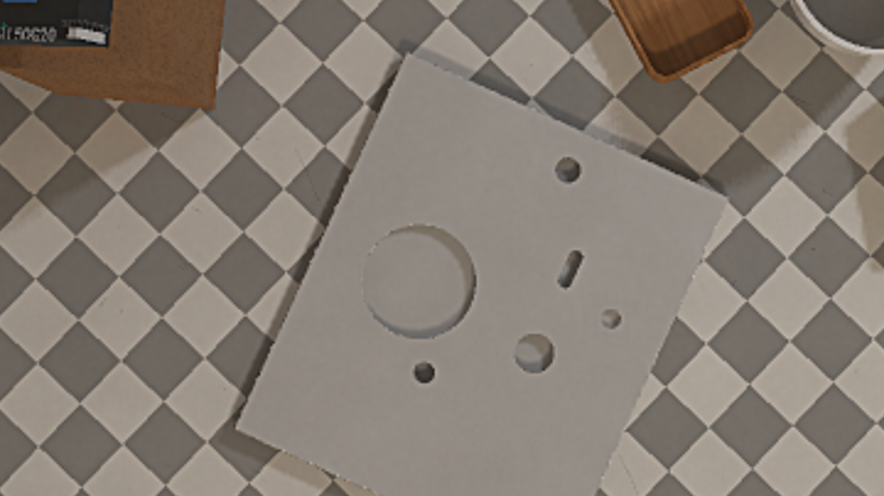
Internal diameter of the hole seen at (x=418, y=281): 4.7 centimetres
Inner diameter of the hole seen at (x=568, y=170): 1.0 centimetres
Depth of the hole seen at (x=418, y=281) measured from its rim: 0.5 centimetres
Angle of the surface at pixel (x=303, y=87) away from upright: 90 degrees
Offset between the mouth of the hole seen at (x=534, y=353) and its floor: 0.5 centimetres
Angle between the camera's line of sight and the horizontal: 87 degrees
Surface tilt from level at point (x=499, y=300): 0 degrees
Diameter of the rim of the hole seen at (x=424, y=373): 0.9 centimetres
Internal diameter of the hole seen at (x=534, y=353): 1.6 centimetres
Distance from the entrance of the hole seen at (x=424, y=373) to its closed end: 0.7 centimetres
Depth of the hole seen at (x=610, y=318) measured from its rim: 0.4 centimetres
